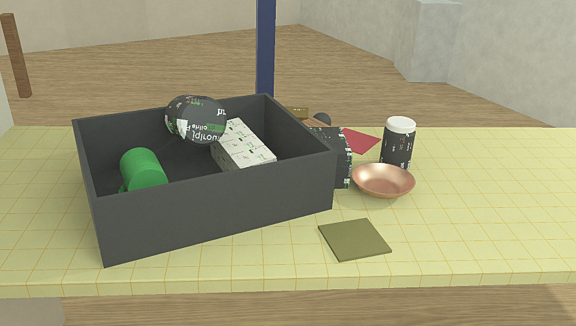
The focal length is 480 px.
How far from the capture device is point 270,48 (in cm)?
225.4

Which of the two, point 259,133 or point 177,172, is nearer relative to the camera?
point 177,172

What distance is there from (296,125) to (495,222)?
1.334 ft

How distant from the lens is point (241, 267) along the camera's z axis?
0.73m

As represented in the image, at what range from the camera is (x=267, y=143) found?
1081 mm

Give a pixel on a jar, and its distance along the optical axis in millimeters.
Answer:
(195, 119), 830 millimeters

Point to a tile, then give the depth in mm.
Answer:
[354, 240], 795 mm

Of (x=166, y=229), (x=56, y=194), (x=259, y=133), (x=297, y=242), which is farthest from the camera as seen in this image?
(x=259, y=133)

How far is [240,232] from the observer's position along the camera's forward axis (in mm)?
808

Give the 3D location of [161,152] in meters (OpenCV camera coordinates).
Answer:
(-0.264, -0.022, 0.997)

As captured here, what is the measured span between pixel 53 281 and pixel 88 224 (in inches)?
5.42

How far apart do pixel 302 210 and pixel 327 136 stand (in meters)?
0.19

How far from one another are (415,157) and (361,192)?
0.21 m

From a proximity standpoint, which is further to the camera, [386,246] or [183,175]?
[183,175]

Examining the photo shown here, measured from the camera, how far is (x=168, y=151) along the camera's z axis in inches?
39.50

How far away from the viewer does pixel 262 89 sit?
2.35 metres

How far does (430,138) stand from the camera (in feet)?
3.80

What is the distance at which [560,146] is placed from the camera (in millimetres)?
1151

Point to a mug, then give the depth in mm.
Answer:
[140,170], 804 mm

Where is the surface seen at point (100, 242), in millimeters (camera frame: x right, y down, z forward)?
(-273, 115, 696)
